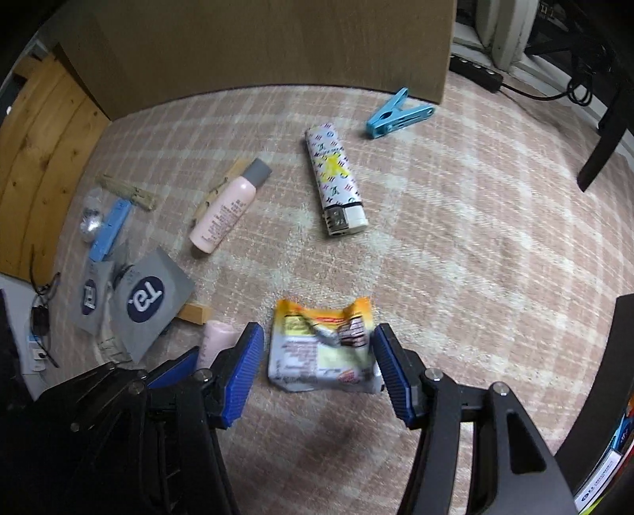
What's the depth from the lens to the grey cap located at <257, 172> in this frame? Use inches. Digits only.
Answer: 6.2
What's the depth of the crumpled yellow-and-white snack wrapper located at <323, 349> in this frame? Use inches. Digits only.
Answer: 5.0
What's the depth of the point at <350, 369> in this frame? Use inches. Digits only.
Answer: 4.8
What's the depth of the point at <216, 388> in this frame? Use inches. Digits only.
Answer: 2.8
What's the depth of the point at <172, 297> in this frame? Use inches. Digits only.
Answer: 5.6
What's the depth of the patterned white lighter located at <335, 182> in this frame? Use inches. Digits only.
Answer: 5.6
